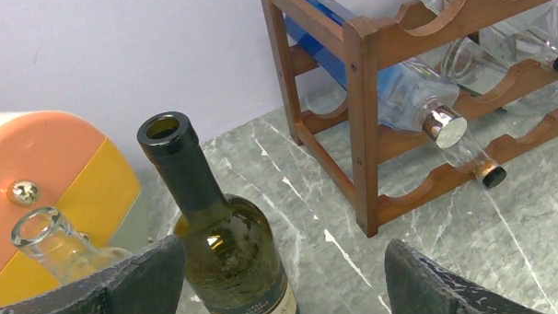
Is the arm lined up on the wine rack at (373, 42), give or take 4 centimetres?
No.
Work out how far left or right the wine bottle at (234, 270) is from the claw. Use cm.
3.9 centimetres left.
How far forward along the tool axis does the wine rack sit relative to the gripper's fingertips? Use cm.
~20.7 centimetres.
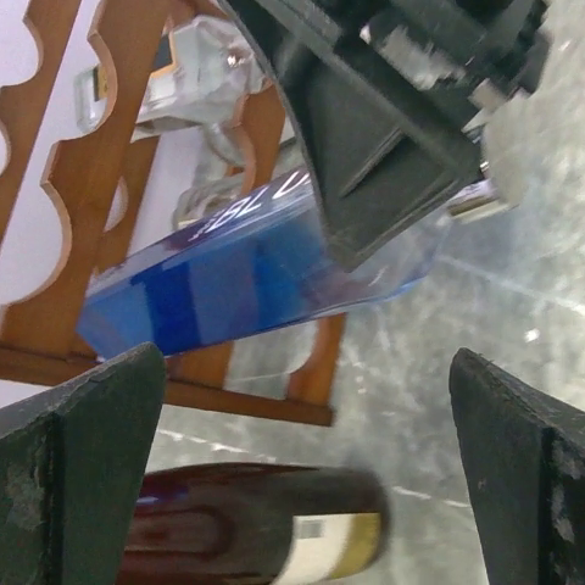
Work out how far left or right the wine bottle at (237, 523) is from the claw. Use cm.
4.3 centimetres left.
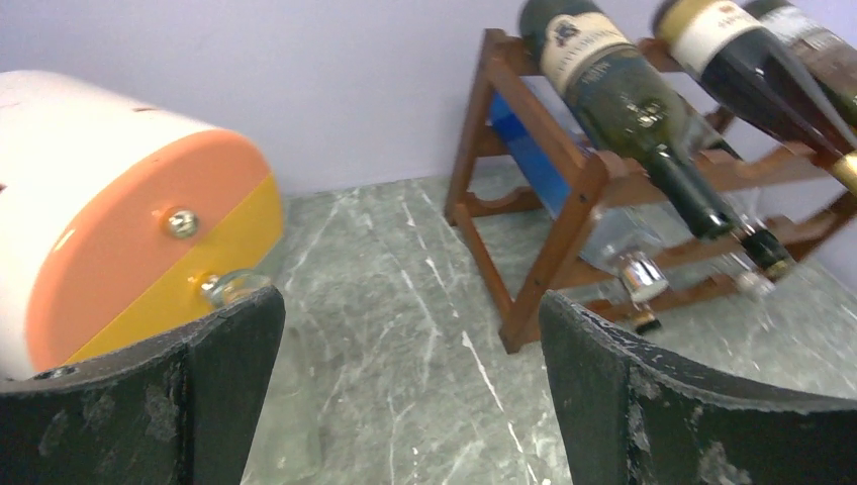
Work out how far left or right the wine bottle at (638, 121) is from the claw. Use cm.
16.9 centimetres right.
